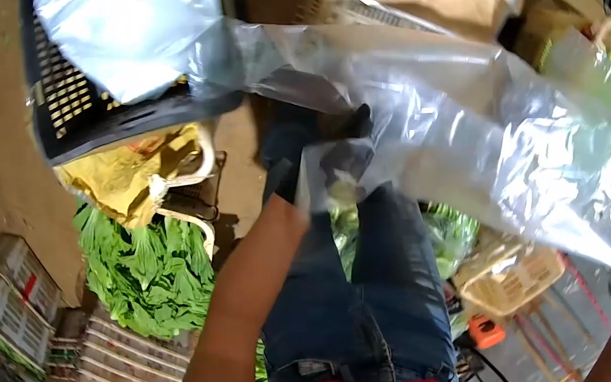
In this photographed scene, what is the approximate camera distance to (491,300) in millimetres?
1446

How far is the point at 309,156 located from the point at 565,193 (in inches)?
12.22

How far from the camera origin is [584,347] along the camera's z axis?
1.312m

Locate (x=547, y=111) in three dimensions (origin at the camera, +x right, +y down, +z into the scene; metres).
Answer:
(0.245, -0.083, 0.239)

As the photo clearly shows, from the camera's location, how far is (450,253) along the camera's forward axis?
3.691 ft

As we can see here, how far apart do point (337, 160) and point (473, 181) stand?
168 mm

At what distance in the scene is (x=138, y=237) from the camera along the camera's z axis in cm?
79.1

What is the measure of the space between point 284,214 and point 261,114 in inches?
32.81

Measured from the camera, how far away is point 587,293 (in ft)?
4.542

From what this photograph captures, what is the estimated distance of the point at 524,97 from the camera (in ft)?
0.817

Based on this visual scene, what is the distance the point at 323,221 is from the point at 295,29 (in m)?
0.396

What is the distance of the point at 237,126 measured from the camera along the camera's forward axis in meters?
1.094

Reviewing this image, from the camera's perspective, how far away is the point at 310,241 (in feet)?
1.906

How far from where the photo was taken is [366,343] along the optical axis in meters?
0.377

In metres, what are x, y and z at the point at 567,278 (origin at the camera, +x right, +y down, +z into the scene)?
(1.819, 0.661, 1.552)

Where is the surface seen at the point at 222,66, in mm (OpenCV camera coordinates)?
(-109, -152, 355)
